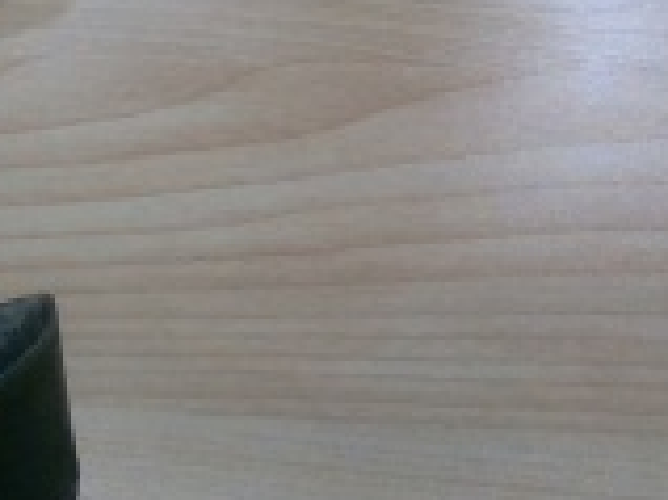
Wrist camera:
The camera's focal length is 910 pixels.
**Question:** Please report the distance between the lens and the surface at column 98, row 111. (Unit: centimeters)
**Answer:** 20.0 cm.

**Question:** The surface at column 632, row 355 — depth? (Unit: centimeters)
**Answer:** 14.2 cm.

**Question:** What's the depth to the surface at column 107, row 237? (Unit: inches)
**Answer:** 6.9 in.

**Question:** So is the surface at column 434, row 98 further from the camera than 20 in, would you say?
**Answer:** No.

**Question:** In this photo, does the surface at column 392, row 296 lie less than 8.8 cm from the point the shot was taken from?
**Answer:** No.

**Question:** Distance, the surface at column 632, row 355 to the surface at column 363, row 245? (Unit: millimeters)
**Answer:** 51 mm.

